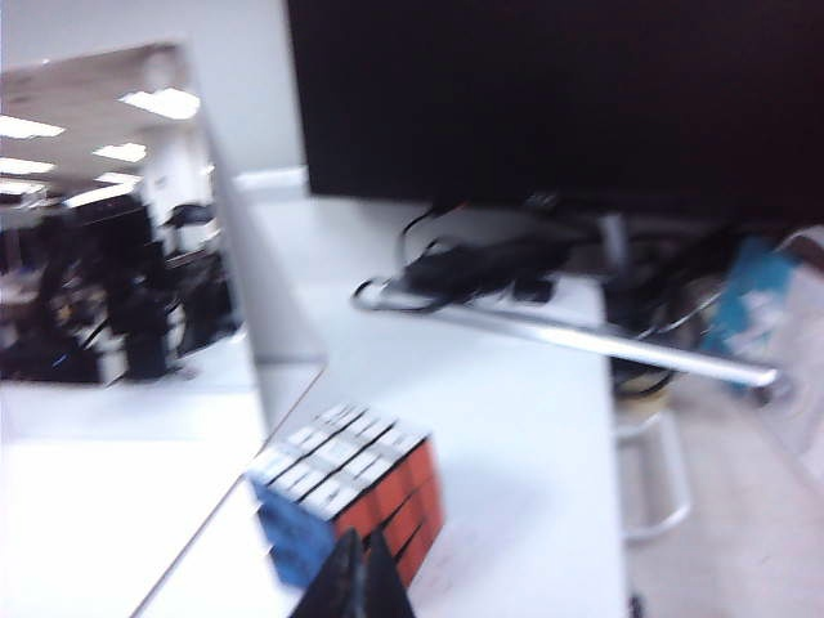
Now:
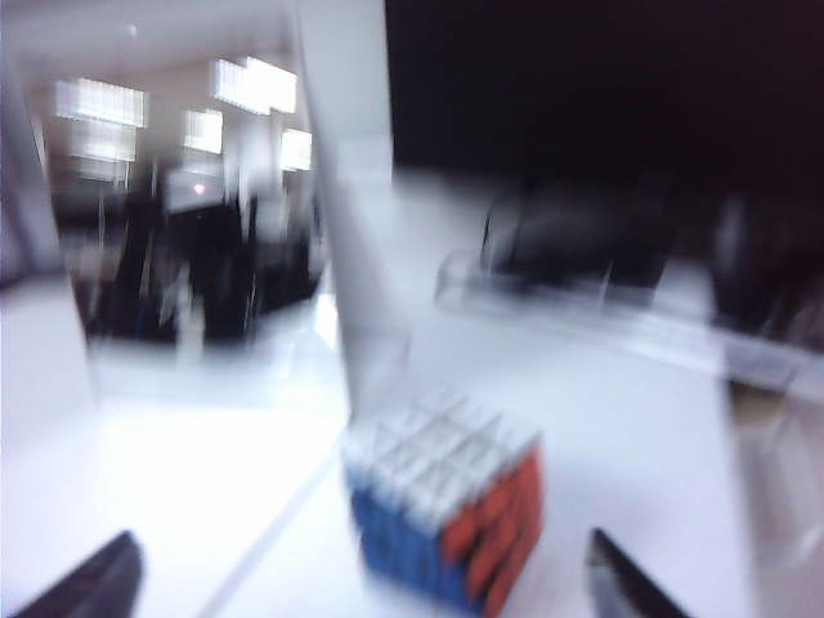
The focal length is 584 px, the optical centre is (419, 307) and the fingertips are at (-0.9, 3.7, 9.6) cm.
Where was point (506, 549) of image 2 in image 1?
[404, 542]
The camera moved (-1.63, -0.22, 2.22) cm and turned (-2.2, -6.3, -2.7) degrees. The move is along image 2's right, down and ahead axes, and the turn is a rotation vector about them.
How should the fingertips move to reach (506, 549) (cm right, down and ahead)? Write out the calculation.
Match in image 1: (404, 542)
Lens distortion: small
Without the rotation = (404, 542) rotated by (2.2, 6.3, 2.7) degrees = (458, 517)
Shift in x = 458 − 506 = -48 px
Pixels from centre = 458 − 419 = 39 px
Depth = (focal length × move right − pixels from centre × move ahead) / shift = (584 × (-1.63) − 39 × 2.22) / (-48) = (-951.92 − 86.58) / (-48) = -1038.5 / (-48) = 21.6 cm
Right of the camera = (x − centre x) × depth / focal length = (506 − 419) × 21.6 / 584 = 3.2 cm
Down from the camera = (y − centre y) × depth / focal length = (549 − 307) × 21.6 / 584 = 9.0 cm
Offset = (right, down, depth) − fingertips = (3.2, 9.0, 21.6) − (-0.9, 3.7, 9.6) = (4.1, 5.3, 12.0) cm
Between the fingers? no
